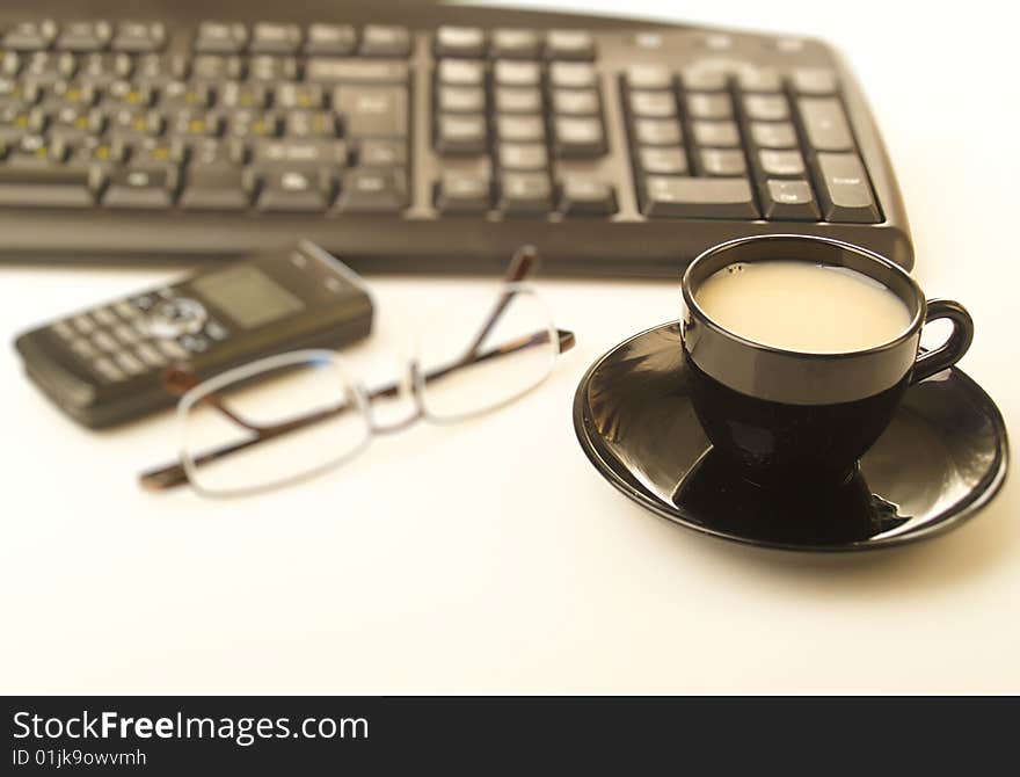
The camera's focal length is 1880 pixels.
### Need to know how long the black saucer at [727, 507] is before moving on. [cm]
11.9 cm

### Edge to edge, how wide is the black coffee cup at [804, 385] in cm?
6.8 cm

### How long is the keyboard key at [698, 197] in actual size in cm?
3.7 cm

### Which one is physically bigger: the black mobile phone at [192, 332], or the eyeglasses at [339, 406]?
The eyeglasses

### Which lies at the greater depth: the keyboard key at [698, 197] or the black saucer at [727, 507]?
The keyboard key

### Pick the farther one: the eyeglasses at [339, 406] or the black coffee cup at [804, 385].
The eyeglasses

